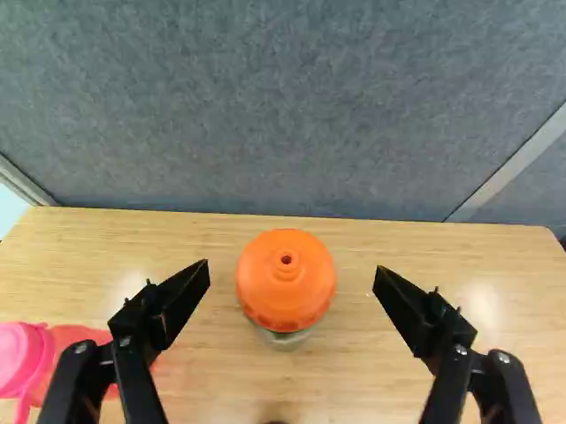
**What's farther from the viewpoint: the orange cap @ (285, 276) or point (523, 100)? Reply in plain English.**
The more distant is point (523, 100).

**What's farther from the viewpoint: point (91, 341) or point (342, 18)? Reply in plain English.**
The more distant is point (342, 18).

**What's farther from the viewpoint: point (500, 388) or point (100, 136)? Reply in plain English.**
The more distant is point (100, 136).

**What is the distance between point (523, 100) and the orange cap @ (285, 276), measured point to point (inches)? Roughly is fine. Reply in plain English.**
It comes to 14 in.

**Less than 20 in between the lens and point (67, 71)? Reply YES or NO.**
YES.

